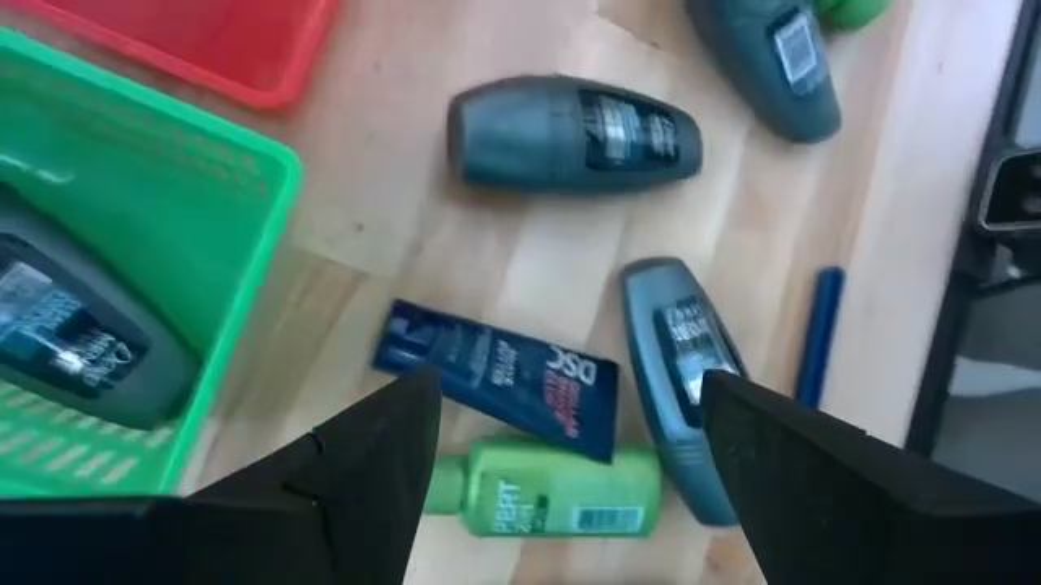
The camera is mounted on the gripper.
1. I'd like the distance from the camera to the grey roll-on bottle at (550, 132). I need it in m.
0.187 meters.
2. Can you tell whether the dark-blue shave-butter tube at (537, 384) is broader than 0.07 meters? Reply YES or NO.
NO.
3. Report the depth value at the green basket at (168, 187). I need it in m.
0.191 meters.
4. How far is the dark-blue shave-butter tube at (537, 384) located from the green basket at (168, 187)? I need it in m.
0.156 meters.
